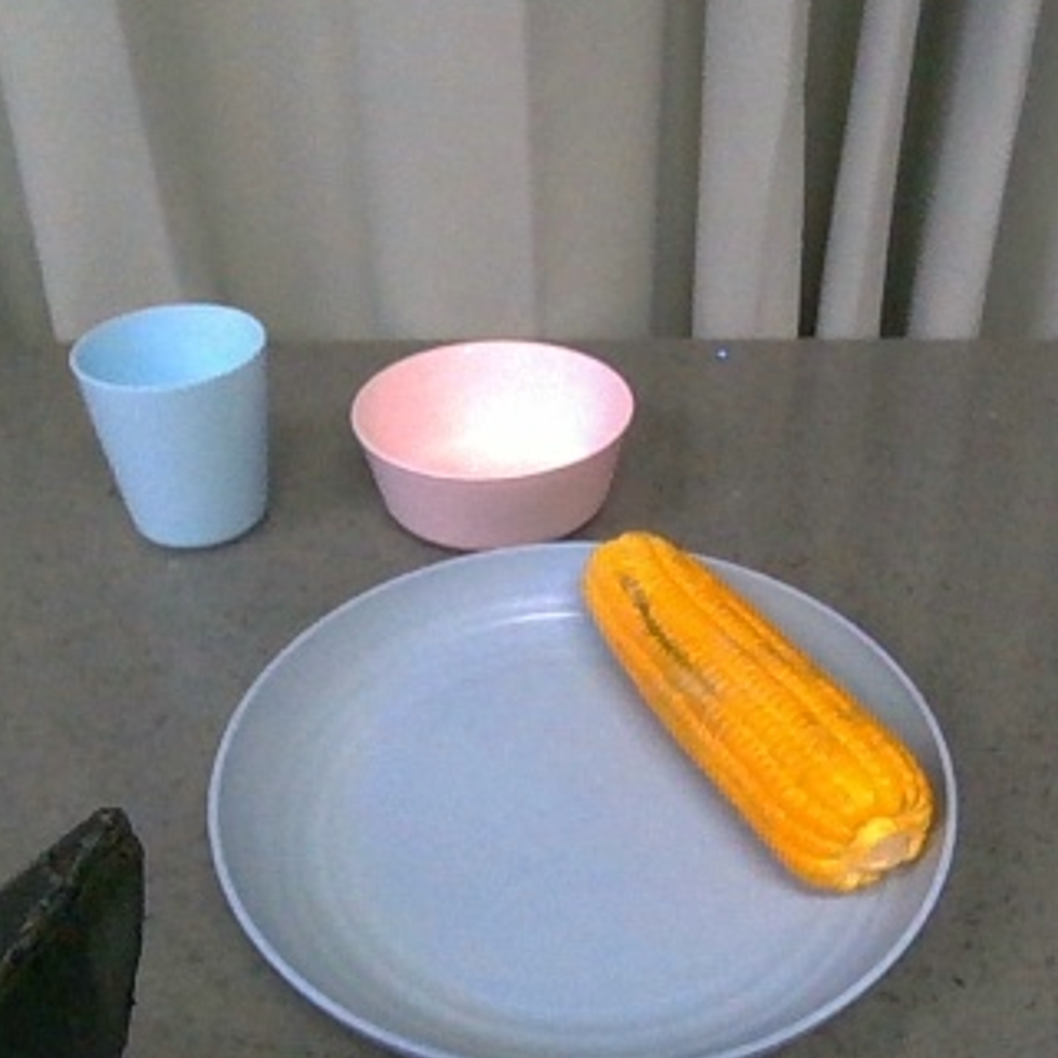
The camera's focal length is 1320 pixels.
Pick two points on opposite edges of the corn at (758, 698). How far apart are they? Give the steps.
Physical size: about 4.7 cm
Endpoints: (696, 761), (803, 654)
Size in the image = sqrt((803 - 696)^2 + (761 - 654)^2) = 151 px
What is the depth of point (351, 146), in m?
0.682
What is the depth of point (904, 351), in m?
0.721
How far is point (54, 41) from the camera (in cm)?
62.4
